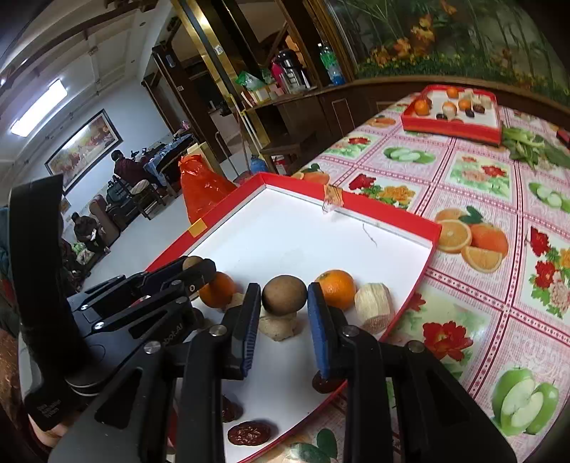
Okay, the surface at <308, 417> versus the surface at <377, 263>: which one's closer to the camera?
the surface at <308, 417>
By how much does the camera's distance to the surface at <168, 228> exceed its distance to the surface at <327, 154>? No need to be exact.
209 cm
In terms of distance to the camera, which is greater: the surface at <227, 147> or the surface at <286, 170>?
the surface at <227, 147>
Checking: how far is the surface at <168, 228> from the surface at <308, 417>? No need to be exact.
275 cm
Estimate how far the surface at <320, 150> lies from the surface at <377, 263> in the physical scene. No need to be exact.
116 cm
